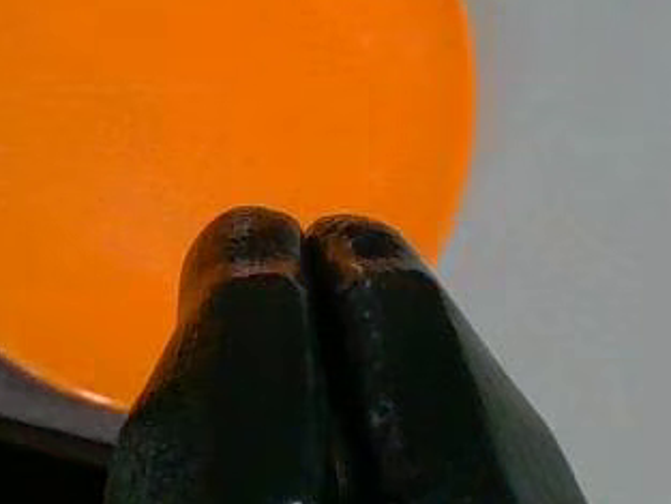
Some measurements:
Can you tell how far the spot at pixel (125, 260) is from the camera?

24.1 centimeters

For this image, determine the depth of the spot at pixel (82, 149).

25.4 centimeters

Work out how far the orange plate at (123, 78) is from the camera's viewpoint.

27.0 centimeters

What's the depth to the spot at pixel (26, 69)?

26.4 centimeters

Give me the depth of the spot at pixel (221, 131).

27.0 centimeters

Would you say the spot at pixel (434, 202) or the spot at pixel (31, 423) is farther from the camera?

the spot at pixel (434, 202)

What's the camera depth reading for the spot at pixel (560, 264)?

25.7 centimeters

